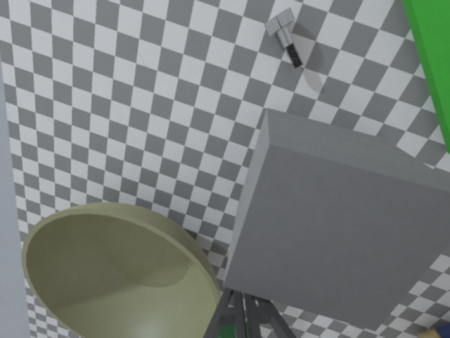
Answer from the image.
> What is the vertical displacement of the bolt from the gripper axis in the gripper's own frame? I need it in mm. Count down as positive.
-103
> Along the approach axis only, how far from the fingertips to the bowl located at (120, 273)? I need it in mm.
54
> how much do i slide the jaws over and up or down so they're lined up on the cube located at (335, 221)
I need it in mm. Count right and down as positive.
25, -50
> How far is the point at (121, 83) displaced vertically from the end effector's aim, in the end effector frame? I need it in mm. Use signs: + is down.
-82
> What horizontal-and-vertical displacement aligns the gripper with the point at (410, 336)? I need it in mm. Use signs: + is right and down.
125, 84
